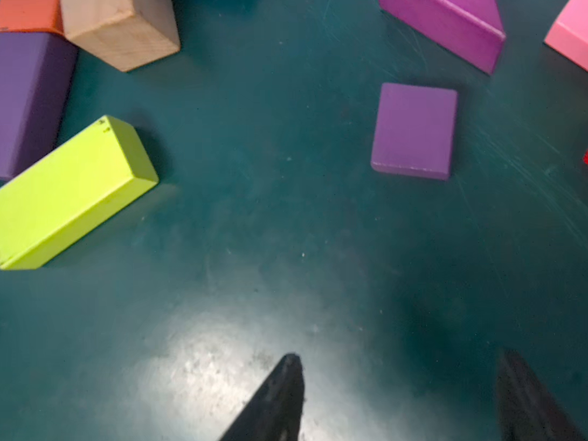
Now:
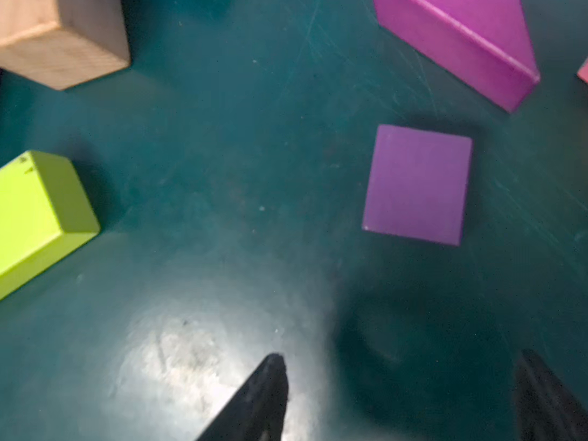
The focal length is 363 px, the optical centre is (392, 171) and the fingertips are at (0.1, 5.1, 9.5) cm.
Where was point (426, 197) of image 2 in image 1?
[421, 137]
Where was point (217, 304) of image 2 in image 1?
[255, 237]
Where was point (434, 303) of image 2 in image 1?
[431, 227]
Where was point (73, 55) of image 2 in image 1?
[139, 40]
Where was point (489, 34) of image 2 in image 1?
[465, 5]
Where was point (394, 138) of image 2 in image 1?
[395, 92]
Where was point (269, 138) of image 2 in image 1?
[293, 103]
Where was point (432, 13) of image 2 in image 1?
out of view
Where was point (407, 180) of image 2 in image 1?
[405, 124]
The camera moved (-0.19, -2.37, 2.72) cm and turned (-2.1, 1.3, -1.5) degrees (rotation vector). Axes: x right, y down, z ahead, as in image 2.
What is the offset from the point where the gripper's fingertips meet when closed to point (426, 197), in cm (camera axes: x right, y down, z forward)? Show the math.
In image 1: (421, 137)
Lens distortion: small
With the camera's turn undone = (421, 137) rotated by (2.1, -1.3, 1.5) degrees = (414, 124)
Shift in y = 124 − 197 = -73 px
Pixels from centre = 124 − 171 = -47 px
Depth = (focal length × move down − pixels from centre × move ahead) / shift = (363 × (-2.37) − (-47) × 2.72) / (-73) = (-860.31 − (-127.84)) / (-73) = -732.47 / (-73) = 10.0 cm
Right of the camera = (x − centre x) × depth / focal length = (426 − 392) × 10.0 / 363 = 0.9 cm
Down from the camera = (y − centre y) × depth / focal length = (197 − 171) × 10.0 / 363 = 0.7 cm
Offset = (right, down, depth) − fingertips = (0.9, 0.7, 10.0) − (0.1, 5.1, 9.5) = (0.8, -4.4, 0.5) cm
If I closed now, would that point be between the fingertips? no
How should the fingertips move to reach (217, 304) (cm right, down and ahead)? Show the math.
In image 1: (255, 237)
Lens distortion: small
With the camera's turn undone = (255, 237) rotated by (2.1, -1.3, 1.5) degrees = (245, 220)
Shift in y = 220 − 304 = -84 px
Pixels from centre = 220 − 171 = 49 px
Depth = (focal length × move down − pixels from centre × move ahead) / shift = (363 × (-2.37) − 49 × 2.72) / (-84) = (-860.31 − 133.28) / (-84) = -993.59 / (-84) = 11.8 cm
Right of the camera ≈ -5.7 cm
Down from the camera ≈ 4.1 cm
Offset = (right, down, depth) − fingertips = (-5.7, 4.1, 11.8) − (0.1, 5.1, 9.5) = (-5.8, -1.0, 2.3) cm
If I closed now, would that point be between the fingertips? no
